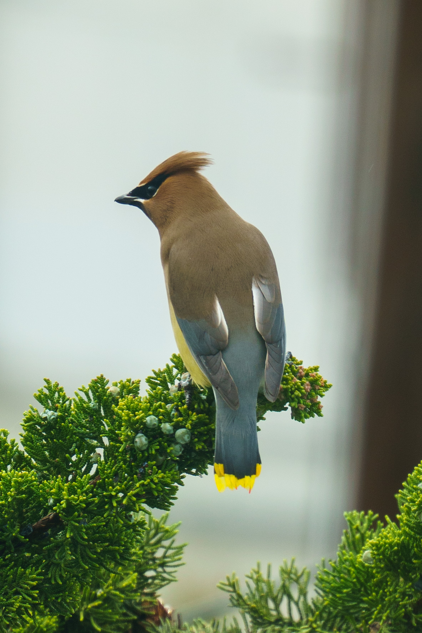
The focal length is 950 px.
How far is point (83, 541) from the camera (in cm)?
31.7
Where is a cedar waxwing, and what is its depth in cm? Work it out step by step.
Pixel: (217, 304)
Edges: (181, 152), (250, 488)
Size in pixels = sqrt((250 - 181)**2 + (488 - 152)**2) = 343 px
Real size ~ 15.0 cm
Depth = focal length * real size / size in pixels = 950 * 15.0 / 343 = 41.5 cm
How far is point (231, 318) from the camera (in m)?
0.409
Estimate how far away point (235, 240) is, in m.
0.434
